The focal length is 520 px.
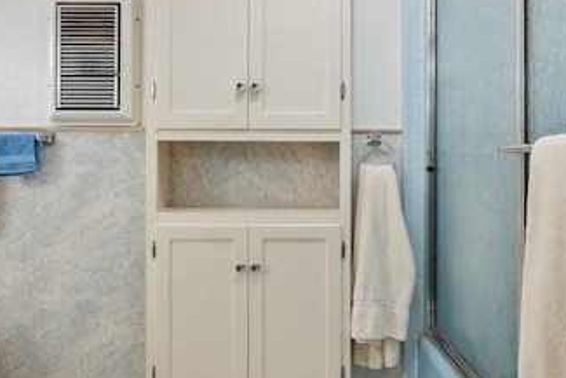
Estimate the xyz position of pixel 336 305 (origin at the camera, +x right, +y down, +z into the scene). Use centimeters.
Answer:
(20, 41, 190)

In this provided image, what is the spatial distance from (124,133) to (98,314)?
71 centimetres

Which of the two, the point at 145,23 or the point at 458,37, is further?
the point at 145,23

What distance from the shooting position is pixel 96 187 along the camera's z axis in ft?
6.78

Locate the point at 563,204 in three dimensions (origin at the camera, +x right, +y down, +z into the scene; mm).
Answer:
(457, 24, 843)

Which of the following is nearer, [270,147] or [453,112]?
[453,112]

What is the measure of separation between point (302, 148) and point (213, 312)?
700 mm

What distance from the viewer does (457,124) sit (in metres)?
1.69

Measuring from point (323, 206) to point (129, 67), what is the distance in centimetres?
92

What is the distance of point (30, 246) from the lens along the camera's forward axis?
2086 mm

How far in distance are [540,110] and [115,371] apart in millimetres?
1792

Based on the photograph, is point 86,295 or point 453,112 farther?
point 86,295

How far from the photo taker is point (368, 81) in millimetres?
1999

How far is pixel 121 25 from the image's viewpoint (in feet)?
6.48

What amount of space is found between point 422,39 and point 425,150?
0.43 m

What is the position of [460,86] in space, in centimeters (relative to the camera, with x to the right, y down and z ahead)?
(57, -33, 165)

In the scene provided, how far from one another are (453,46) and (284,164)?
2.54ft

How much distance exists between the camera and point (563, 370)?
85cm

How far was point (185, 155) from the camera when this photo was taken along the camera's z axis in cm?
210

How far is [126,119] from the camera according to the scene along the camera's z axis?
2015 millimetres

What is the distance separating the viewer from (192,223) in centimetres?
189
